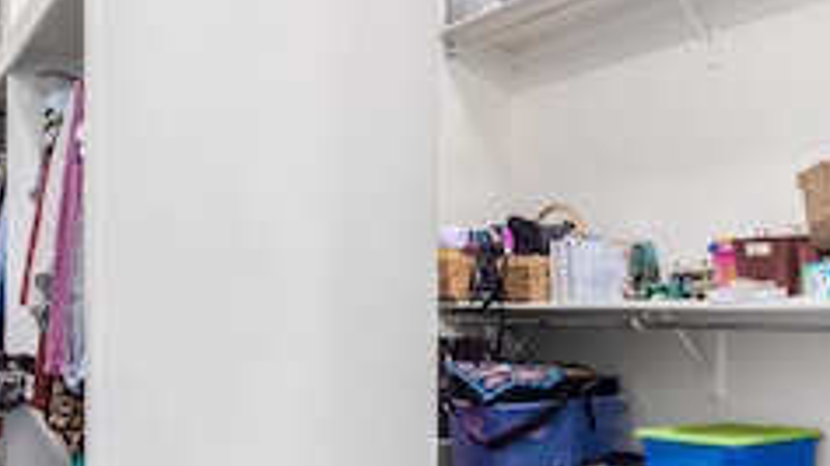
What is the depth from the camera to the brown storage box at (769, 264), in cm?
287.9
